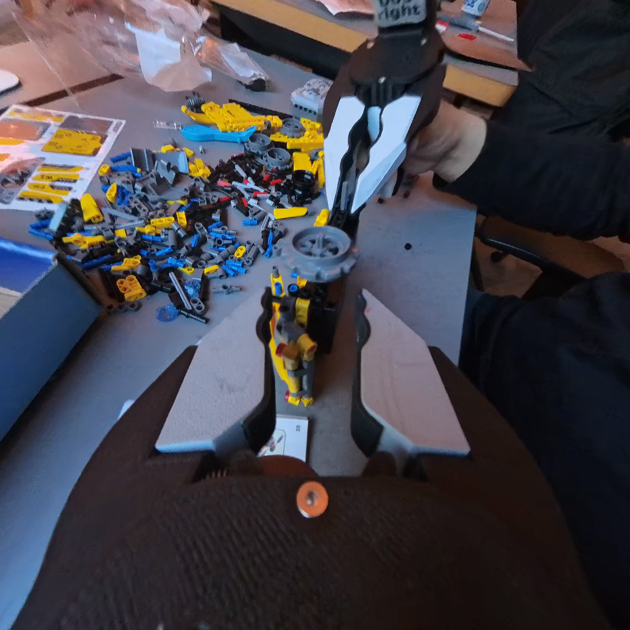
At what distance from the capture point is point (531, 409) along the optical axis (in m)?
0.26

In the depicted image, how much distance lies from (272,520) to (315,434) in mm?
152

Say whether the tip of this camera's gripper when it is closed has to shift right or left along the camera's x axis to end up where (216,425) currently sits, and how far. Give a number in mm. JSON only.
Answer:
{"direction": "left", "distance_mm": 25}

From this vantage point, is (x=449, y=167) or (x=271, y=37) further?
(x=271, y=37)

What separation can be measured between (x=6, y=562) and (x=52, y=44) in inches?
21.18

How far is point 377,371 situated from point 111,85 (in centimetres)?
58.2

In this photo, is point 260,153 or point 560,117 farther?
point 560,117

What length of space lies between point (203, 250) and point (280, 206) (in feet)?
0.35

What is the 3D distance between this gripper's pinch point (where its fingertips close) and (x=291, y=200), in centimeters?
21.0

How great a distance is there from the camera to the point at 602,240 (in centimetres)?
110.1

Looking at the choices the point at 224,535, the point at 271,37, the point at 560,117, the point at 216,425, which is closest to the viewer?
the point at 224,535

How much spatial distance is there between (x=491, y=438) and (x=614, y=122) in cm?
112.6

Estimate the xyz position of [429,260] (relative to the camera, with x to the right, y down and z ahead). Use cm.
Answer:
(13.4, -6.4, 30.9)

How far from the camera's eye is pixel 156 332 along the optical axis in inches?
8.29

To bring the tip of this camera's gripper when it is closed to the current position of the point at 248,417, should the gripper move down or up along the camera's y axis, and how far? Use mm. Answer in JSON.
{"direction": "down", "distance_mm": 42}

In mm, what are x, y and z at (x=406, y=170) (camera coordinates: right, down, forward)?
(105, -166, 303)

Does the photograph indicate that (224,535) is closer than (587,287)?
Yes

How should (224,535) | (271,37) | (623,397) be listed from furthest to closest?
(271,37) → (623,397) → (224,535)

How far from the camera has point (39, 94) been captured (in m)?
0.35

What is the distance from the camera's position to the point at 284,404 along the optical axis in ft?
0.65

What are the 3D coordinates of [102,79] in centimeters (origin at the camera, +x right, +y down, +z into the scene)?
(-32.1, -35.6, 40.0)

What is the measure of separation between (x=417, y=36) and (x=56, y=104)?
0.45m

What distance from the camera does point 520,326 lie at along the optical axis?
314 millimetres

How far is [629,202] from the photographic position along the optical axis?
11.97 inches

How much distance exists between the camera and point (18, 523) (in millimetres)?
142

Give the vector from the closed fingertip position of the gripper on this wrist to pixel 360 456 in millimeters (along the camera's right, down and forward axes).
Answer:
(33, 116, 35)

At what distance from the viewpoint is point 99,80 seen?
0.40m
